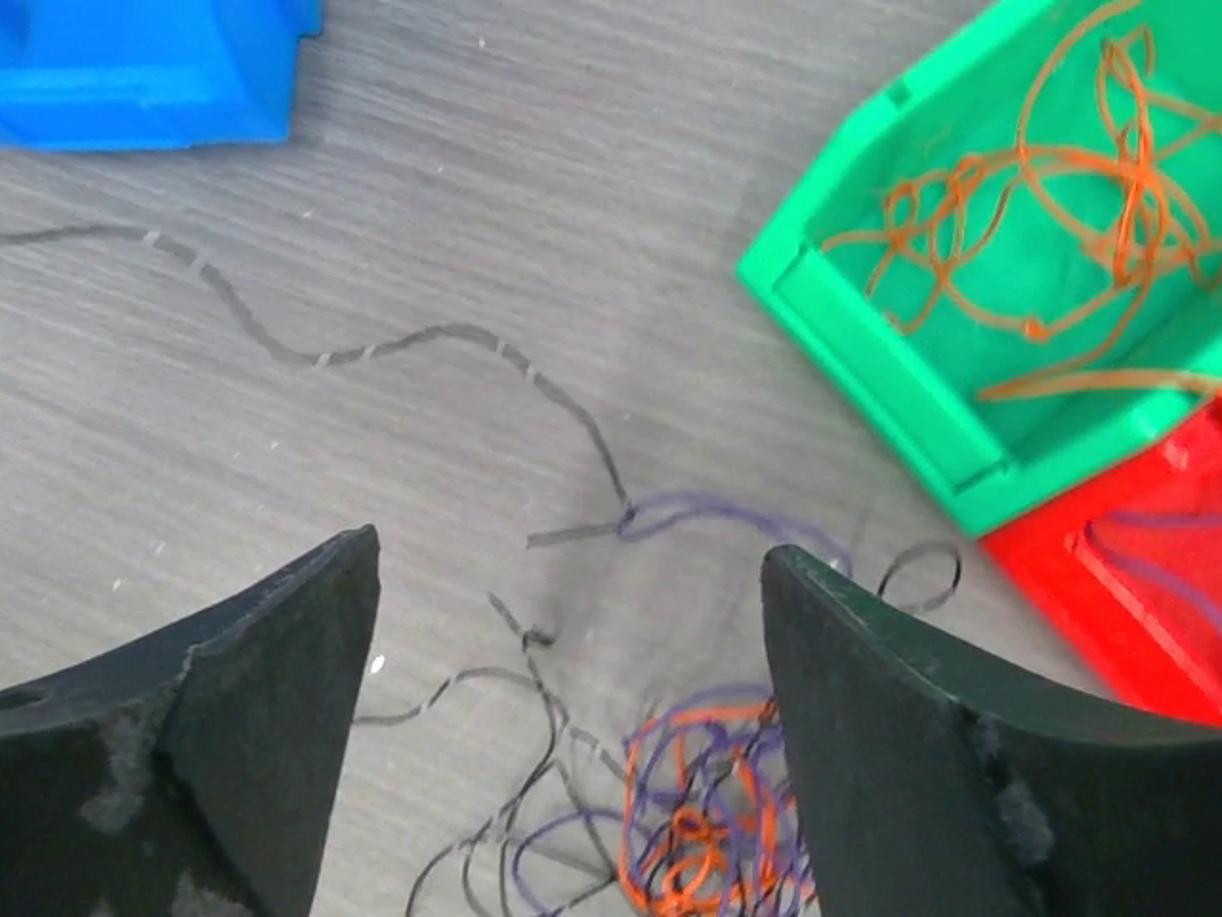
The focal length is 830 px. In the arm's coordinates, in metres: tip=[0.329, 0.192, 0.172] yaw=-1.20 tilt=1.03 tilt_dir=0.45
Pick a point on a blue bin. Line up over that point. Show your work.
Blue bin: at (46, 75)
Where the gripper would land: (626, 568)
Offset right in the picture ~ -0.208 m
Offset up in the picture ~ 0.175 m
Picture right, in the arm's axes = (cos(yaw), sin(yaw)) = (cos(-1.20), sin(-1.20)) = (0.362, -0.932)
Picture up, in the arm's axes = (-sin(yaw), cos(yaw)) = (0.932, 0.362)
Move = offset right * picture right + offset up * picture up = -0.208 * (0.362, -0.932) + 0.175 * (0.932, 0.362) = (0.088, 0.257) m
New position = tip + move = (0.329, 0.192) + (0.088, 0.257) = (0.417, 0.449) m
Distance to move = sqrt(0.088**2 + 0.257**2) = 0.272 m
Lined up to begin with (within 0.02 m)? 0.272 >= 0.02, so no
